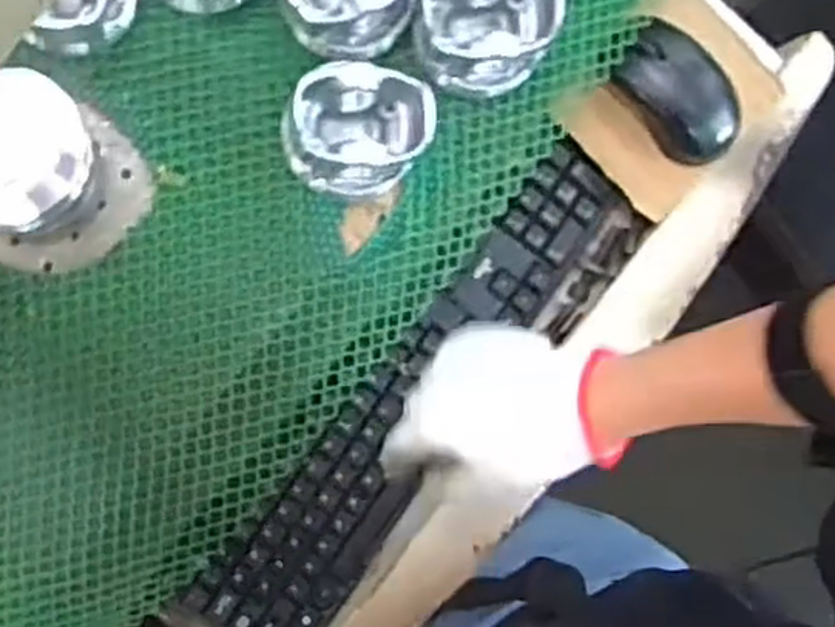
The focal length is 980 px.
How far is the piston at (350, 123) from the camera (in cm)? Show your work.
Opposite edges: (281, 129), (436, 129)
True span ≈ 9.4 cm
Span in the image = 436 - 281 = 155 px
Distance from the camera = focal length * true span / span in the image = 980 * 9.4 / 155 = 59.4 cm
